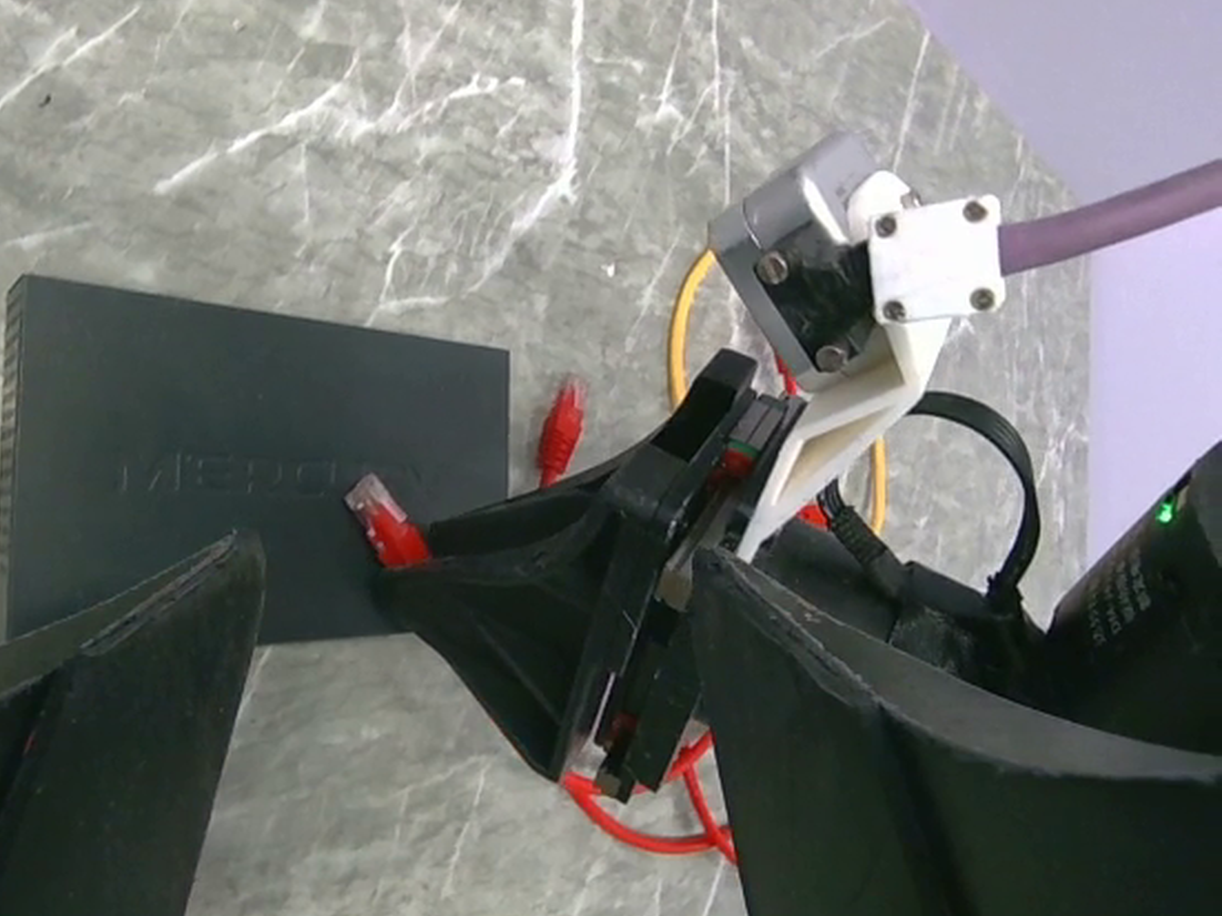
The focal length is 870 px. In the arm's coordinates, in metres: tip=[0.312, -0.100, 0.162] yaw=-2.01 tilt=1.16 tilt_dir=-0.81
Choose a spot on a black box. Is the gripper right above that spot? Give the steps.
Black box: at (169, 420)
Spot straight below the gripper: (174, 565)
Gap right in the picture ≈ -0.014 m
Gap up in the picture ≈ 0.039 m
Picture right, in the arm's axes = (cos(yaw), sin(yaw)) = (cos(-2.01), sin(-2.01)) = (-0.425, -0.905)
Picture up, in the arm's axes = (-sin(yaw), cos(yaw)) = (0.905, -0.425)
Move = gap right * picture right + gap up * picture up = -0.014 * (-0.425, -0.905) + 0.039 * (0.905, -0.425) = (0.041, -0.004) m
New position = tip + move = (0.312, -0.100) + (0.041, -0.004) = (0.353, -0.104) m
Distance to move = sqrt(0.041^2 + (-0.004)^2) = 0.041 m
Lined up (within 0.02 m)? 0.041 >= 0.02, so no
